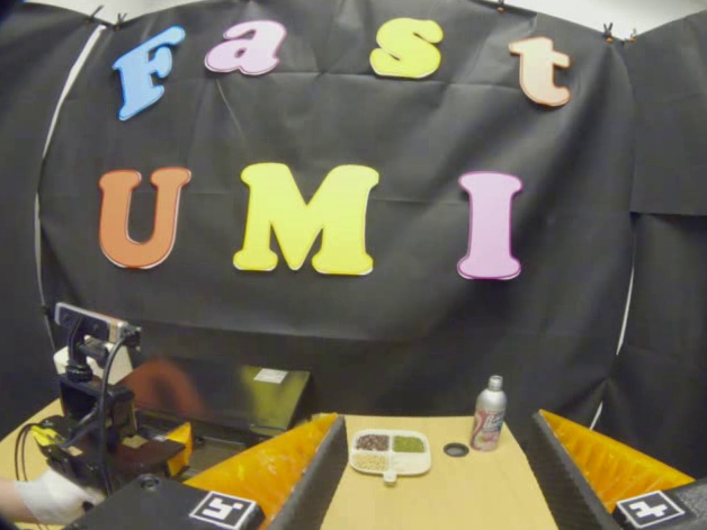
Out of the spot at (500, 412) and the spot at (230, 164), the one further from the camera is the spot at (230, 164).
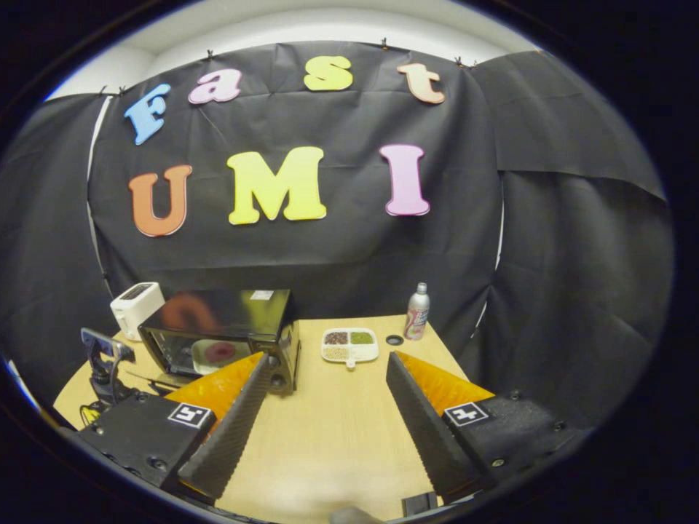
Out of the spot at (279, 222) and the spot at (285, 399), the one further from the camera is the spot at (279, 222).
